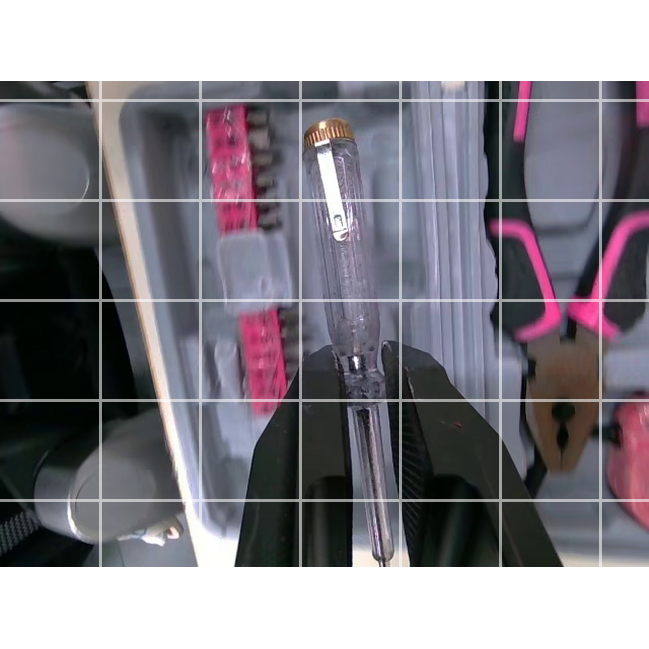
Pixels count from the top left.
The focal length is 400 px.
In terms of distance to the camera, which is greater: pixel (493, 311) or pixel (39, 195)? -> pixel (39, 195)
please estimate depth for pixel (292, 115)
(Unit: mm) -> roughly 152 millimeters
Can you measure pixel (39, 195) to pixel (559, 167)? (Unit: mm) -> roughly 301 millimeters
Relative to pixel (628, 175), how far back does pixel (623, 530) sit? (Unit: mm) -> roughly 23 millimeters
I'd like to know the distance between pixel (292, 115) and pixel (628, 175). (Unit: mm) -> roughly 120 millimeters
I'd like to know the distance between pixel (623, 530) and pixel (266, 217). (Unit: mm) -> roughly 188 millimeters
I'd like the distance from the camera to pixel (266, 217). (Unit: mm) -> roughly 157 millimeters
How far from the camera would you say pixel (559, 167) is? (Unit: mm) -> roughly 137 millimeters
